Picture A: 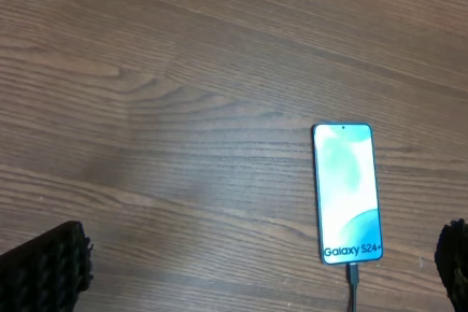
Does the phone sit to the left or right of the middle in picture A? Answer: Right
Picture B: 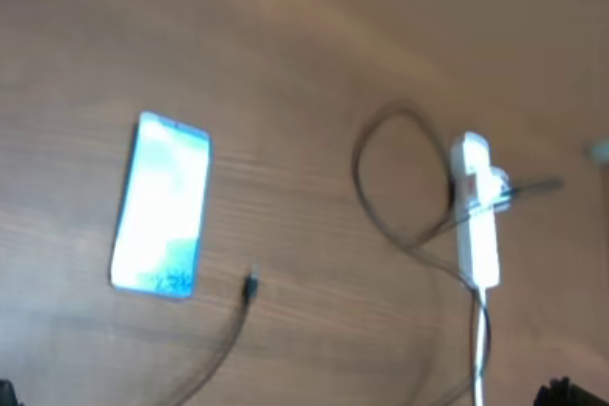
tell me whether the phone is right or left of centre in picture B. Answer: Left
